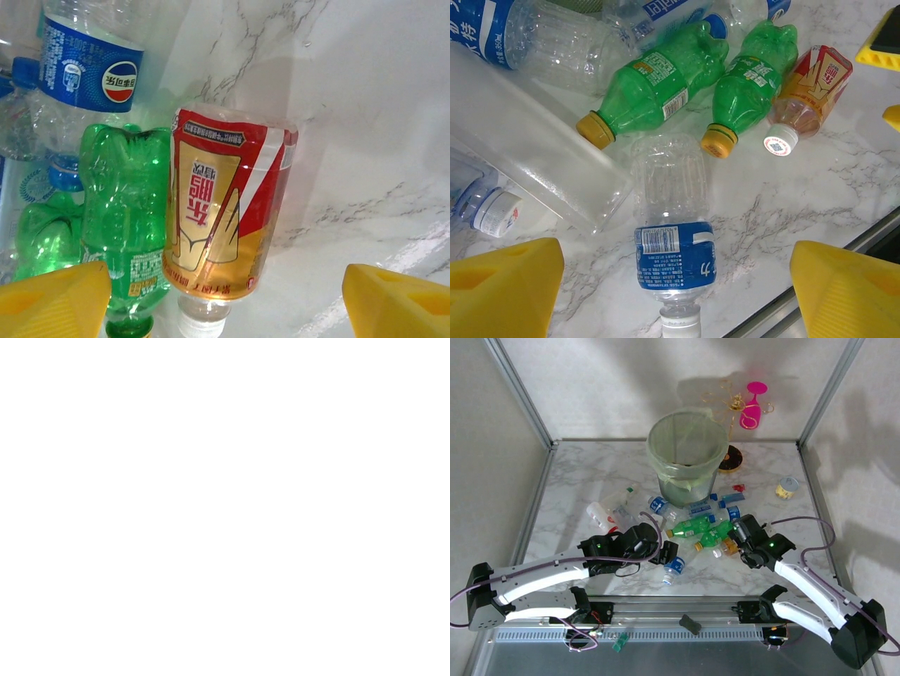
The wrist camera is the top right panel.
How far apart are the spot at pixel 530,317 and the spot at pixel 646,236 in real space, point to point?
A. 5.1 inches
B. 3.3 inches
A. 5.1 inches
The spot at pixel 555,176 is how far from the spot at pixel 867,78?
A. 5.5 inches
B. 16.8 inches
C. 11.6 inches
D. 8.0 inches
B. 16.8 inches
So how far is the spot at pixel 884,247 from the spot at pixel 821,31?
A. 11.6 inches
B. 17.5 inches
A. 11.6 inches
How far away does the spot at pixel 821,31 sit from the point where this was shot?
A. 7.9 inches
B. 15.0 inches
B. 15.0 inches
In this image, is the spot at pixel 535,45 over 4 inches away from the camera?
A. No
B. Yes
B. Yes
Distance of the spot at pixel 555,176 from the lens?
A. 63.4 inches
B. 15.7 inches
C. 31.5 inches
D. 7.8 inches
D. 7.8 inches
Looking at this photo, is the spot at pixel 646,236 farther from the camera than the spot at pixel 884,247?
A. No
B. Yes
A. No
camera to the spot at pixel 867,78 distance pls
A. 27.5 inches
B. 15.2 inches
B. 15.2 inches
